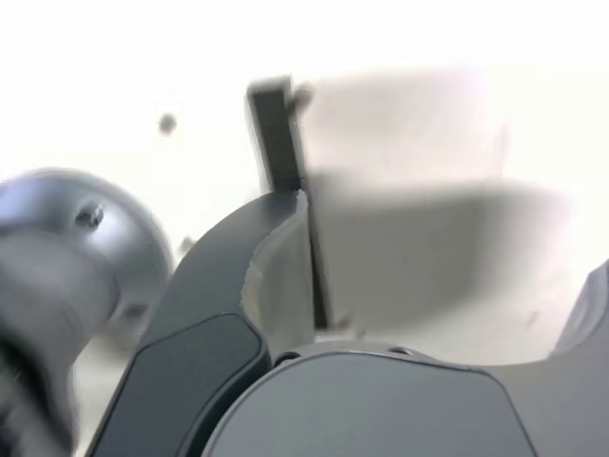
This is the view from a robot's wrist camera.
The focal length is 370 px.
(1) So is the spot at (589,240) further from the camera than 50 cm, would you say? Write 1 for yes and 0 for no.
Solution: 0
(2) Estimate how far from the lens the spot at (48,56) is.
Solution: 16.4 cm
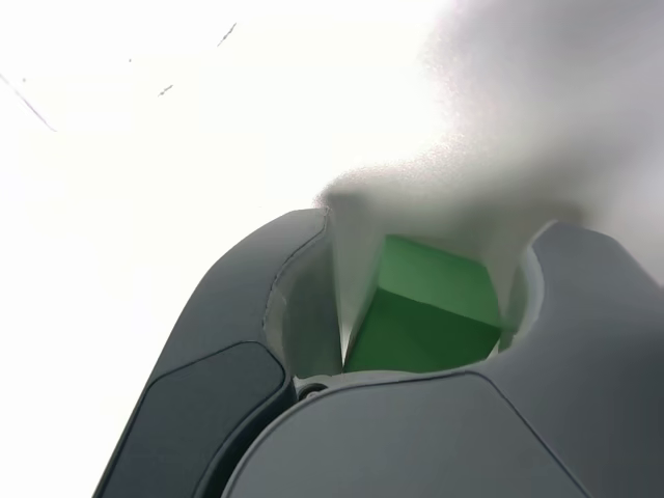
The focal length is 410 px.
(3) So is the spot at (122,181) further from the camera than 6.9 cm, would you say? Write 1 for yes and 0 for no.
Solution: 1
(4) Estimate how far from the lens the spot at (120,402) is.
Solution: 23.3 cm
